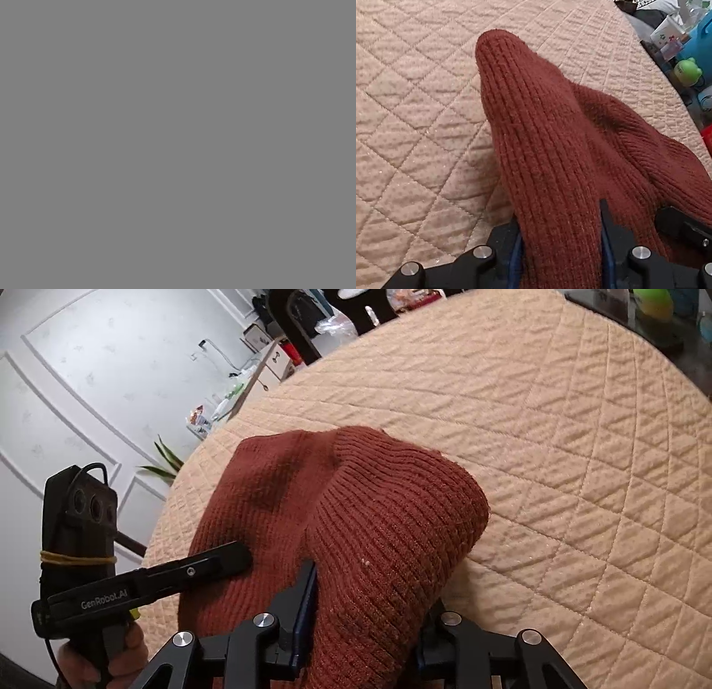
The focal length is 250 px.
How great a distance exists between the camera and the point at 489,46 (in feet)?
0.45

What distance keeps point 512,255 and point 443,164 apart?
3.65 inches

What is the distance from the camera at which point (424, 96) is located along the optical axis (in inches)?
6.64

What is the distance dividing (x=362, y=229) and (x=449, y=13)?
21.3 cm

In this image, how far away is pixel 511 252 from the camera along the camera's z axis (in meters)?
0.08

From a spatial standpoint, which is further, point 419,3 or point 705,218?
point 419,3

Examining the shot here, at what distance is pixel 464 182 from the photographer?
157mm

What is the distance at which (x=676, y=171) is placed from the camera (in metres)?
0.16

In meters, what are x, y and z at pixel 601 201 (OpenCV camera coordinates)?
(0.032, 0.028, 0.113)

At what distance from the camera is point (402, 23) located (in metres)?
0.18

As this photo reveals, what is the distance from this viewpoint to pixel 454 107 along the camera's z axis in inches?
7.00

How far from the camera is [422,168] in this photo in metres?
0.15

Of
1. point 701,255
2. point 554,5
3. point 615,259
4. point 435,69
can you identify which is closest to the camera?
point 615,259

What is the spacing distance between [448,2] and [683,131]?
15.46 inches

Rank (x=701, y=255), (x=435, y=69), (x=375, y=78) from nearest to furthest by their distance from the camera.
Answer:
(x=701, y=255) < (x=375, y=78) < (x=435, y=69)

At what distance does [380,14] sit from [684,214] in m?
0.30

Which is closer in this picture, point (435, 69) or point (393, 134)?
point (393, 134)

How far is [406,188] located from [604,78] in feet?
0.86

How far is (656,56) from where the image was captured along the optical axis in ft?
1.50

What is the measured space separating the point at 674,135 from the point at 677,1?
158.9 centimetres

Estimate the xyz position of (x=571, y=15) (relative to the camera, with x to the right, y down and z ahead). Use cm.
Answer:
(5.4, -20.0, 34.2)

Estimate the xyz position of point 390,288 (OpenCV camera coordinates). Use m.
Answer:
(-0.047, 0.045, 0.059)
